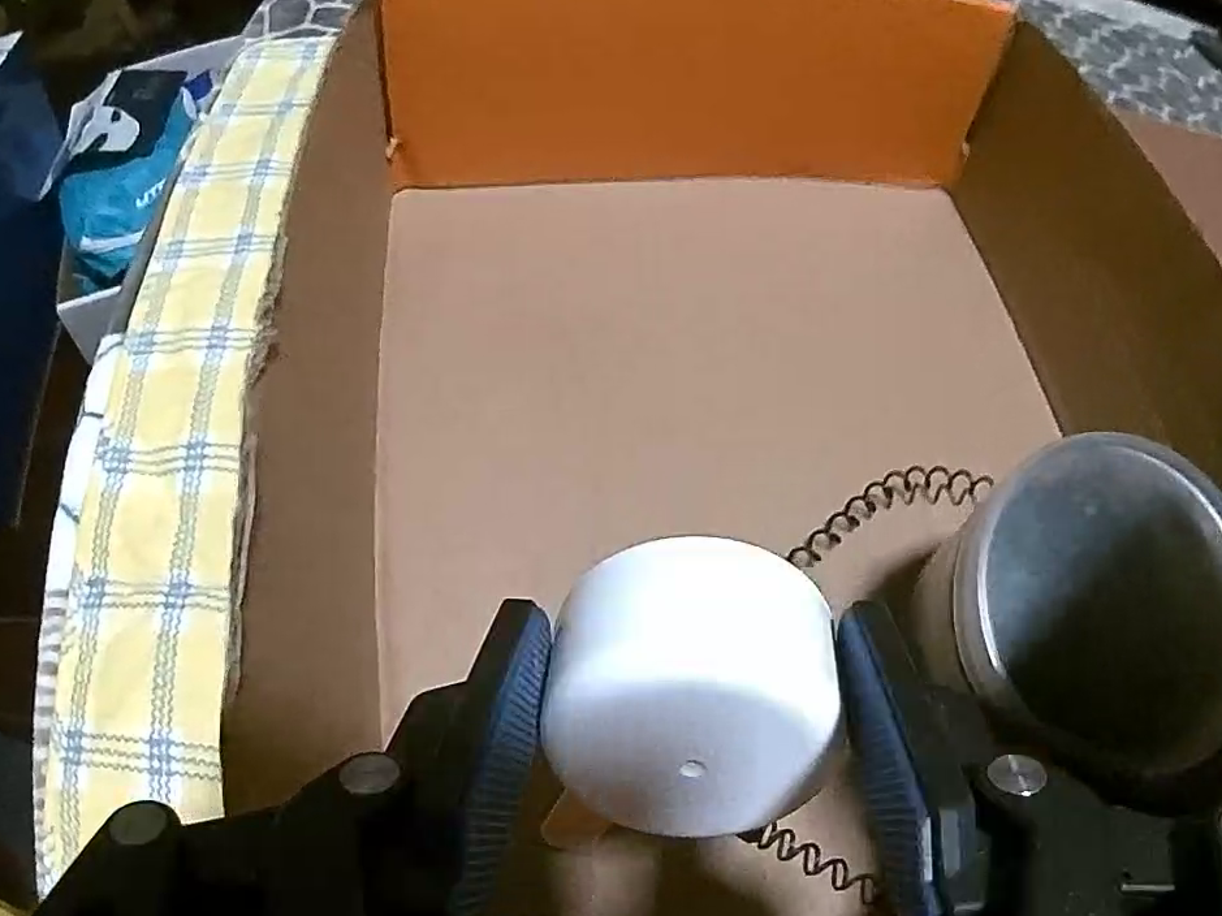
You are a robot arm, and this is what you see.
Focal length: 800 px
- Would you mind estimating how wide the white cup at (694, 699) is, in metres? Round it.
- About 0.04 metres, judging by the image.
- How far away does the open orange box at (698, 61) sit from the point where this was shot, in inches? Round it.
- About 10 inches from the camera.
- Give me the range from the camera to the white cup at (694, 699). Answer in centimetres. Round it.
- It's about 10 centimetres away.
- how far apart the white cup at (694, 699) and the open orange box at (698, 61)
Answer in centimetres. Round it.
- Estimated: 22 centimetres.
